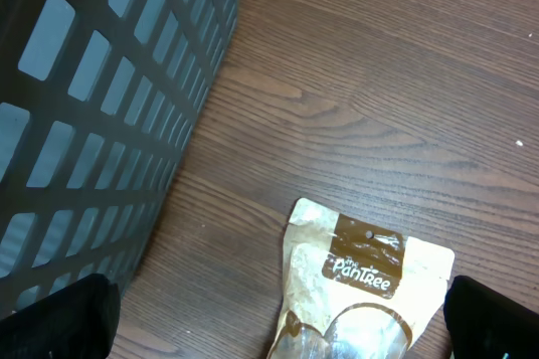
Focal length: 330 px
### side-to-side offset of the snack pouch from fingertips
8.8 centimeters right

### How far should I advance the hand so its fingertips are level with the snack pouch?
Around 15.9 centimeters

